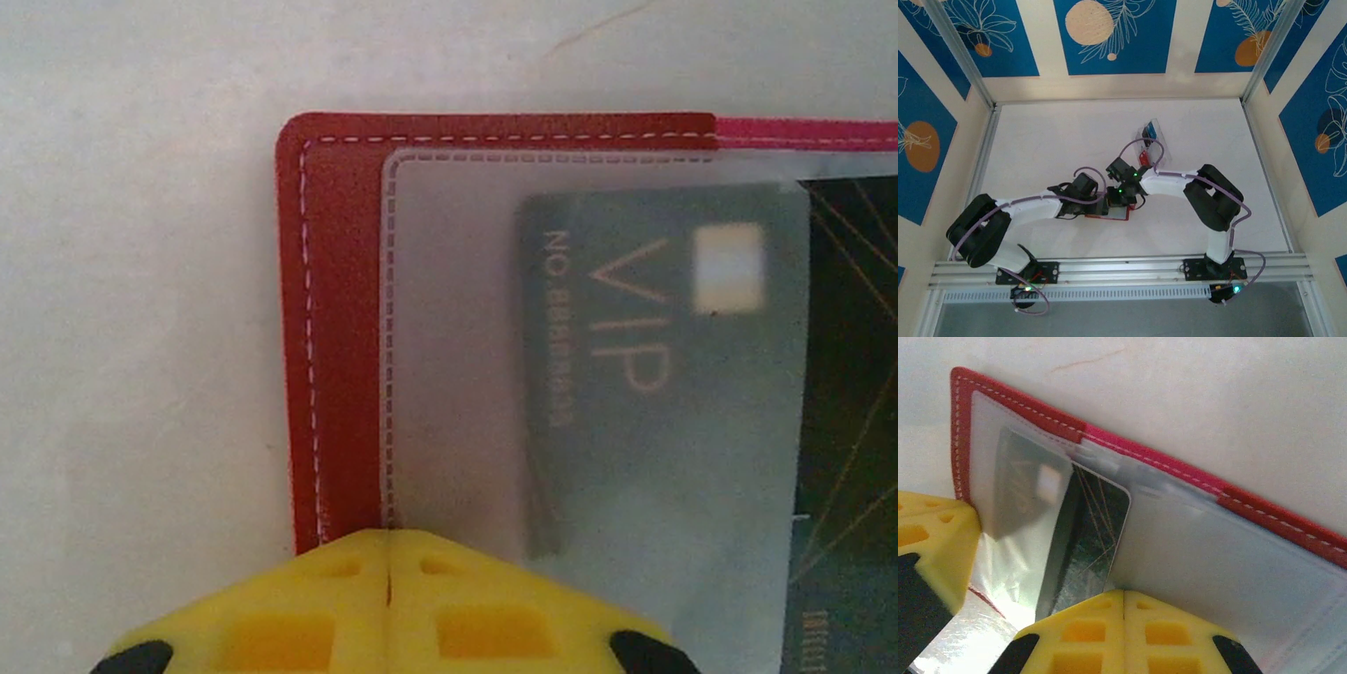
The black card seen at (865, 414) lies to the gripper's right.
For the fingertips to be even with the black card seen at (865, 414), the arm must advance 12 mm.
